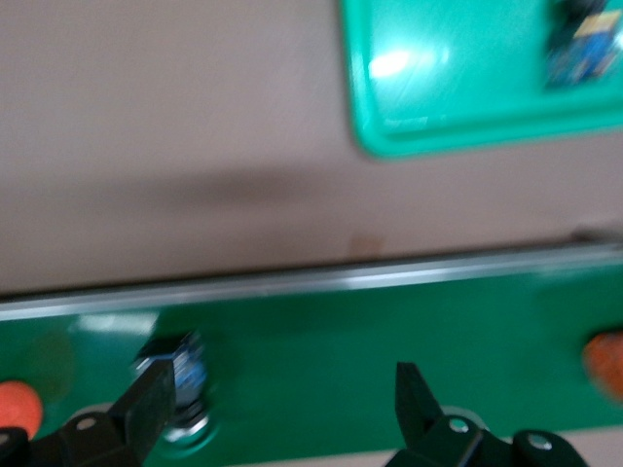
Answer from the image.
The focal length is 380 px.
Input: Which of these two is further from the camera: the point at [586, 233], the point at [552, 305]?
Output: point at [586, 233]
Input: Which of these two is further from the camera: the point at [603, 352], the point at [129, 269]?
Output: point at [129, 269]
Input: Camera distance of the point at [32, 83] (cm)? Number only.
Output: 28.0
Input: Give me the depth of the point at [252, 431]. (in cm) Number only.
Output: 29.1
Input: How distant is the point at [252, 431] from the point at [32, 83] (cm)? Number only.
Output: 31.3
Input: How far into the scene is the point at [458, 398], counting from the camera (cm)? Number only.
Output: 29.0
